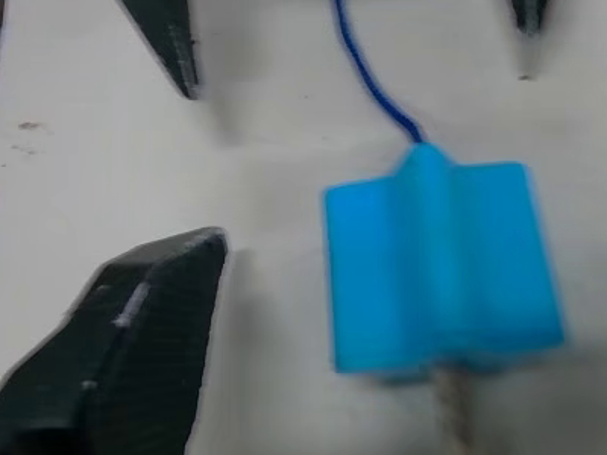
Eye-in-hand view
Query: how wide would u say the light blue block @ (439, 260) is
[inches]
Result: 1.3 in.
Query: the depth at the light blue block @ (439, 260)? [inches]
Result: 3.2 in.
